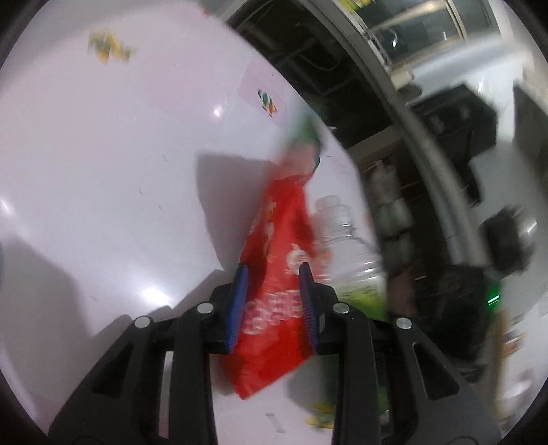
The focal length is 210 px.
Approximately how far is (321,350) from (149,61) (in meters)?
0.25

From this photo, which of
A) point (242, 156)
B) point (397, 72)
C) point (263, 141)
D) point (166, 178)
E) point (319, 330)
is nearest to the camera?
point (319, 330)

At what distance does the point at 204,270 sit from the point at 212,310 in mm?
45

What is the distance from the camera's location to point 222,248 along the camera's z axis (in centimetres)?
13.5

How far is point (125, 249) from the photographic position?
87mm

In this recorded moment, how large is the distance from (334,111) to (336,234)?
1.43 m

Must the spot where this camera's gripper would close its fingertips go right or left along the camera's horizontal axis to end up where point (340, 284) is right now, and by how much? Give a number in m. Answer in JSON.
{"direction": "right", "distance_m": 0.053}

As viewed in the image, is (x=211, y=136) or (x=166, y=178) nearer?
(x=166, y=178)

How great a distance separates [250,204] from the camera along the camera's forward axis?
172mm

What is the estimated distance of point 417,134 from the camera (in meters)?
0.74

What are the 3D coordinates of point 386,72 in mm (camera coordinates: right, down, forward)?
(559, -733, 766)

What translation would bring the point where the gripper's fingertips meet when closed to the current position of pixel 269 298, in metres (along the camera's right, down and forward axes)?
(-0.004, 0.014, -0.008)

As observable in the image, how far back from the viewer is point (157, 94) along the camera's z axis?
0.13 metres

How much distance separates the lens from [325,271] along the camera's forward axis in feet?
0.53

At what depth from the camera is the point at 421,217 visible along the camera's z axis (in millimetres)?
1122

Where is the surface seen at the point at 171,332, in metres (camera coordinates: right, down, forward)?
(-0.042, 0.046, 0.068)

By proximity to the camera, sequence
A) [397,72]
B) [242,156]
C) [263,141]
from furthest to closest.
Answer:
[397,72] → [263,141] → [242,156]

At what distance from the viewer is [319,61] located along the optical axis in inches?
40.05

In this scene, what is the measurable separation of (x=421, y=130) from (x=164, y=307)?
1.06 m

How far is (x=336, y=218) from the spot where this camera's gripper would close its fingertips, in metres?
0.08

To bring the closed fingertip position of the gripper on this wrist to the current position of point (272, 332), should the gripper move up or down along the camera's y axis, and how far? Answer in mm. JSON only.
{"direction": "down", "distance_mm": 34}

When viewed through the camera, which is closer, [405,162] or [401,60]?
[405,162]

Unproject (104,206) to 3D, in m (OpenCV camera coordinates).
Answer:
(-0.090, -0.006, 0.084)

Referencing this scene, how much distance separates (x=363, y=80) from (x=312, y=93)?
0.37 m

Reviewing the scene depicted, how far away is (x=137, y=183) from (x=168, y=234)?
0.04m

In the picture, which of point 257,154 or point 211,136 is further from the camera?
point 257,154

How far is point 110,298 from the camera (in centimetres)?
7.2
